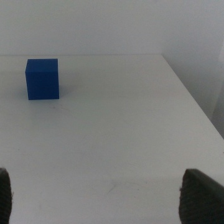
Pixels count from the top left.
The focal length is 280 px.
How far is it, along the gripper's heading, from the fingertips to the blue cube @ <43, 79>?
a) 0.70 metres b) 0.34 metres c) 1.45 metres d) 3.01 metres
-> b)
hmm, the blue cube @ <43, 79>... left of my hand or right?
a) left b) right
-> a)
